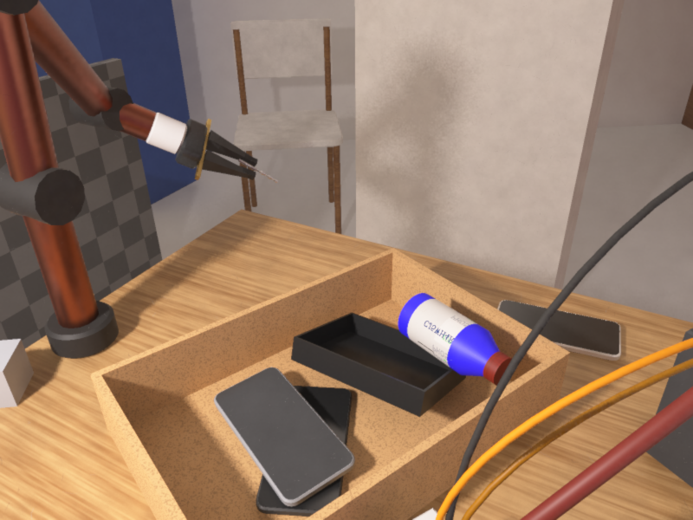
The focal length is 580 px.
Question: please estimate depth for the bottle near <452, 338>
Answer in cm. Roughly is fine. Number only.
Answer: 57

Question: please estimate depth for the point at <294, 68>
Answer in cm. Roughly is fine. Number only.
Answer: 256

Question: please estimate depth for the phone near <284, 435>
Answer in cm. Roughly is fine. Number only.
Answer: 55

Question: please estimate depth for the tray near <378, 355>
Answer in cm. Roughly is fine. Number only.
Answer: 66

